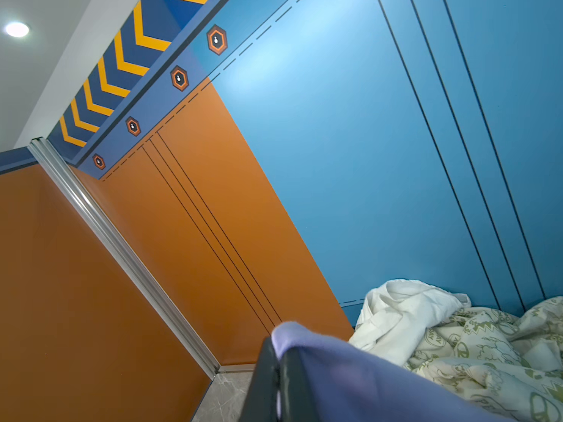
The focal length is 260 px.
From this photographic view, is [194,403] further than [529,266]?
Yes

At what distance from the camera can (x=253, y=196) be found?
615mm

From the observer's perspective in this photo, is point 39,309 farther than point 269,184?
Yes

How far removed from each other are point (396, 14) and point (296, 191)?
336mm

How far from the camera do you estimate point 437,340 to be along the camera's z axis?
49.3cm

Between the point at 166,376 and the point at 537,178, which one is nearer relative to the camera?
the point at 537,178

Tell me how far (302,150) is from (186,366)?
34.06 inches

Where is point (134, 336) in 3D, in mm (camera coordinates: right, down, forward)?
(-477, 382, 836)

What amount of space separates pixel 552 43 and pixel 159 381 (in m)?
1.186

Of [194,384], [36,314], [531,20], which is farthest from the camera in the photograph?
[194,384]

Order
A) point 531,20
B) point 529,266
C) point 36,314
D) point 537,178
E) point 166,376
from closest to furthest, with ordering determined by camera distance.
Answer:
point 531,20
point 537,178
point 529,266
point 36,314
point 166,376

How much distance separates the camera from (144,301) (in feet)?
2.937

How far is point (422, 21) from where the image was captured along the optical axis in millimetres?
375

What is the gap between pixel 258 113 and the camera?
1.705ft

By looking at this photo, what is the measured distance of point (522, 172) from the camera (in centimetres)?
41.9

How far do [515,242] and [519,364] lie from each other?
190 millimetres

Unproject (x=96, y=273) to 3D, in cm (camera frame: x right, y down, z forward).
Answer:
(-58.4, 18.3, 80.4)

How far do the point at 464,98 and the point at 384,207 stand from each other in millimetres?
216

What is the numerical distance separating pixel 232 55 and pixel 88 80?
0.416 metres

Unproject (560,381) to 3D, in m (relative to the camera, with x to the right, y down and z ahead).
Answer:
(0.411, 0.236, 0.387)

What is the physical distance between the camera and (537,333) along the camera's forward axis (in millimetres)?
466

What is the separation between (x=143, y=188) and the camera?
2.393 feet

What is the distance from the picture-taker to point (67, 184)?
0.792 metres
